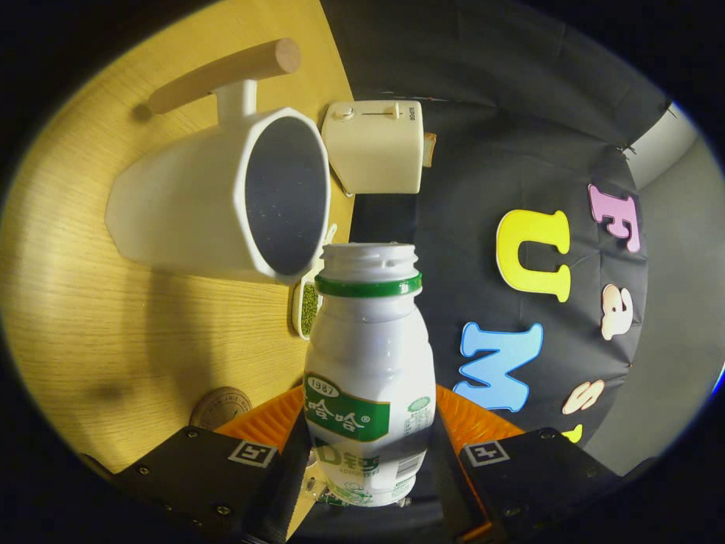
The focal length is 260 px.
The range from the camera to the spot at [396, 397] is 0.08 meters.
The range from the camera to the cream box-shaped appliance located at [375, 145] is 0.35 meters.
The range from the camera to the spot at [558, 397] is 0.66 meters.
The range from the camera to the spot at [579, 243] is 0.73 meters.
The range from the camera to the spot at [334, 419] is 0.09 meters.
The range from the camera to the spot at [199, 291] is 0.19 meters.
Along the camera's viewing axis, the spot at [579, 267] is 0.72 meters out.
The spot at [520, 449] lies at roughly 0.05 meters from the camera.
